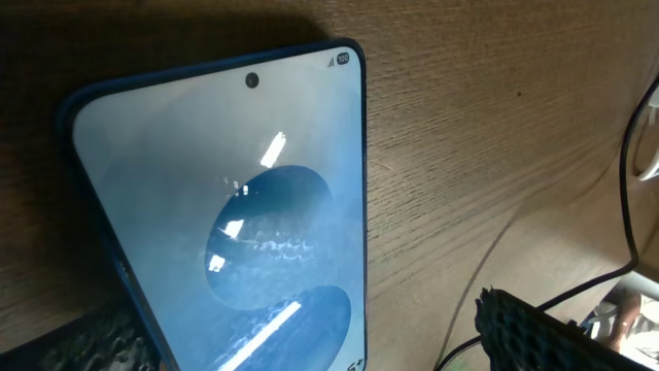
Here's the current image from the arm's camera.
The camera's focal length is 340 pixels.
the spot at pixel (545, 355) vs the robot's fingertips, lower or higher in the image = lower
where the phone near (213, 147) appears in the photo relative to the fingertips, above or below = above
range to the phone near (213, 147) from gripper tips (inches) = 2.1
